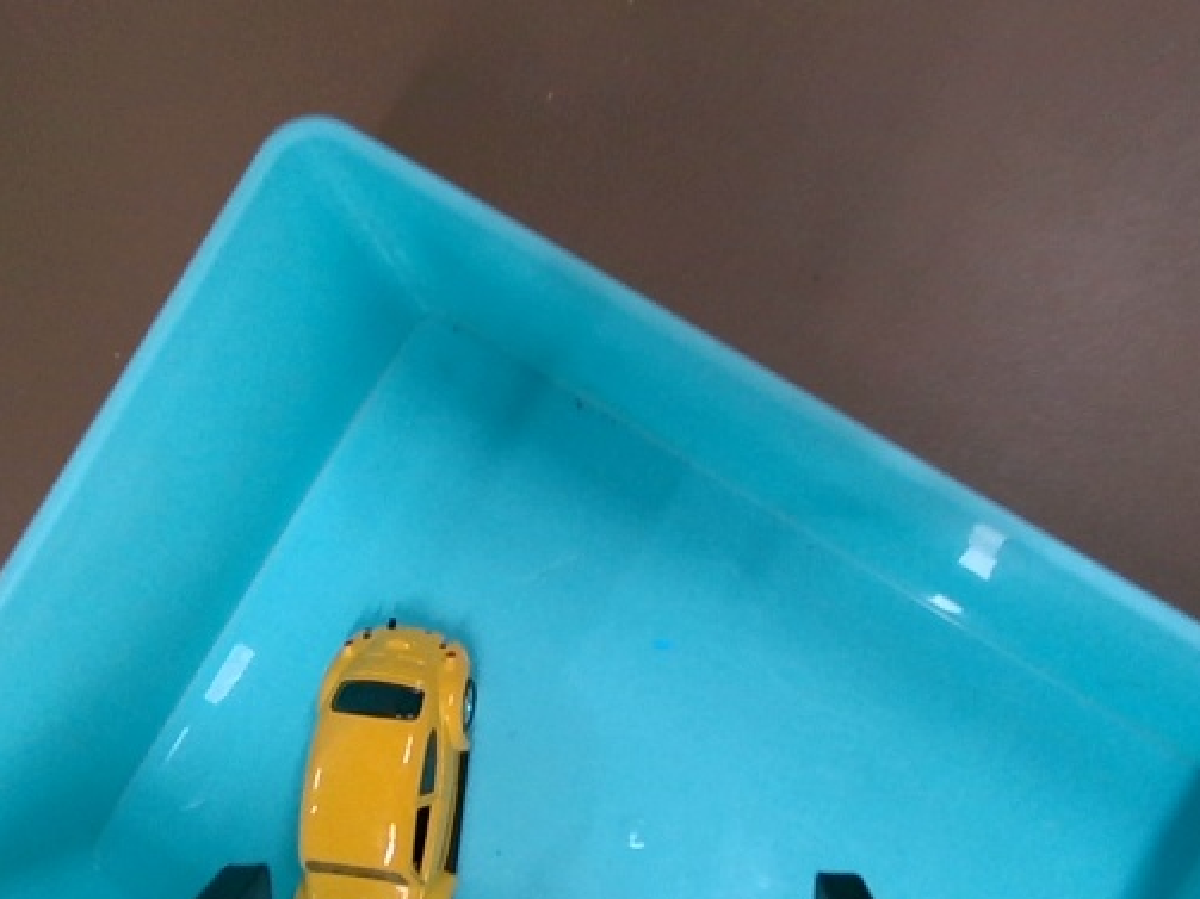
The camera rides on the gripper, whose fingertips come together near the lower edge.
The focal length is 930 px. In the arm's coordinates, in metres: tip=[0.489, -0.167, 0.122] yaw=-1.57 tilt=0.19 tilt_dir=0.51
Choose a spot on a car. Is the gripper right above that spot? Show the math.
Car: pixel (385, 773)
Spot straight below the gripper: (614, 764)
Gap right in the image ≈ -0.063 m
Gap up in the image ≈ 0.003 m
Image right, in the arm's axes = (cos(yaw), sin(yaw)) = (cos(-1.57), sin(-1.57)) = (0.001, -1.000)
Image up, in the arm's axes = (-sin(yaw), cos(yaw)) = (1.000, 0.001)
Move = gap right × image right + gap up × image up = -0.063 × (0.001, -1.000) + 0.003 × (1.000, 0.001) = (0.003, 0.063) m
Target = tip + move = (0.489, -0.167) + (0.003, 0.063) = (0.492, -0.104) m
Length of the move = √(0.003² + 0.063²) = 0.063 m
Lined up (within 0.02 m)? 0.063 ≥ 0.02, so no
